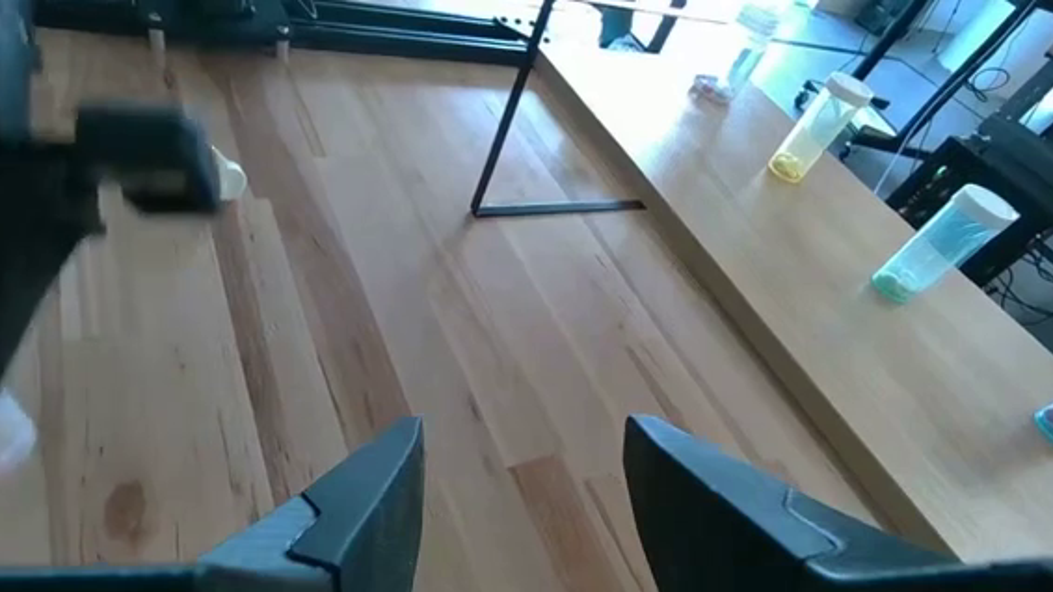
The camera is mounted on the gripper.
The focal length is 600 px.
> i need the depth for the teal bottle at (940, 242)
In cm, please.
29.9 centimeters.
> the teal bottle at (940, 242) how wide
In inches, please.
1.0 inches.
